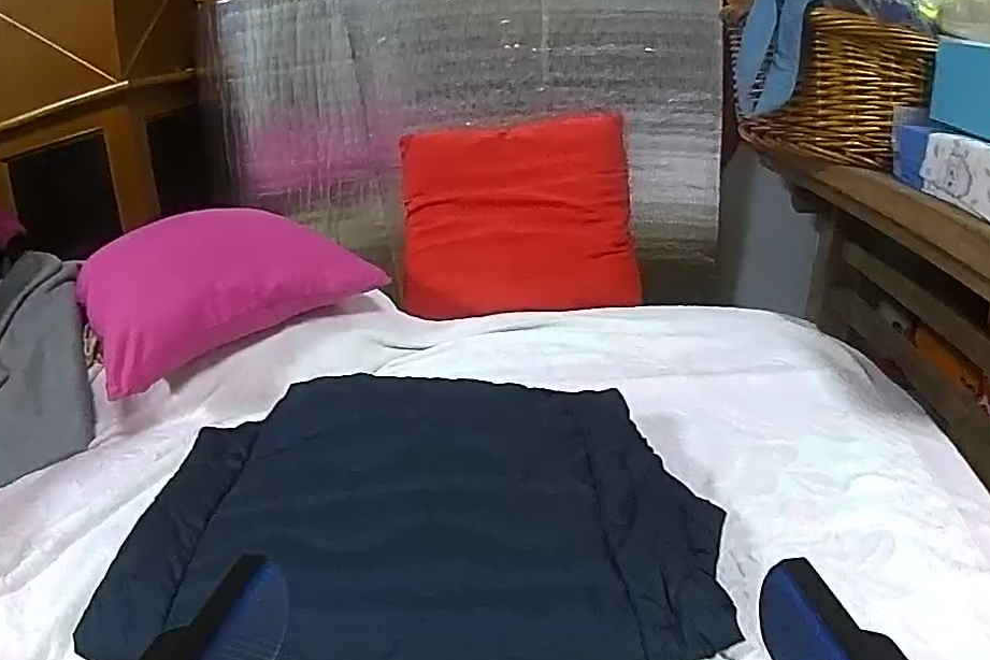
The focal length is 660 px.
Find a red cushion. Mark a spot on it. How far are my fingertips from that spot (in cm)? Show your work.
Where the fingertips would meet: pixel (524, 556), depth ≈ 12.9 cm
Red cushion: pixel (518, 221), depth ≈ 109.5 cm
Forward = object depth − fingertip depth = 109.5 − 12.9 = 96.6 cm
Right of the fingertips ≈ -0.1 cm
Down from the fingertips ≈ -29.4 cm
Straight-line distance = √(forward² + right² + down²) = √(96.6² + (-0.1)² + (-29.4)²) = 101.0 cm
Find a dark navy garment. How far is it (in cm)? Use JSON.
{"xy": [421, 533], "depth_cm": 47.7}
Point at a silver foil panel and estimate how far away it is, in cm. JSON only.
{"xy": [464, 49], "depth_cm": 110.4}
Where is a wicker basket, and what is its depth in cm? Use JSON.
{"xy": [841, 82], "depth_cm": 74.0}
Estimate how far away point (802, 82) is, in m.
0.774
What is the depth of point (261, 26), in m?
1.058
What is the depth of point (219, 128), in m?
1.159
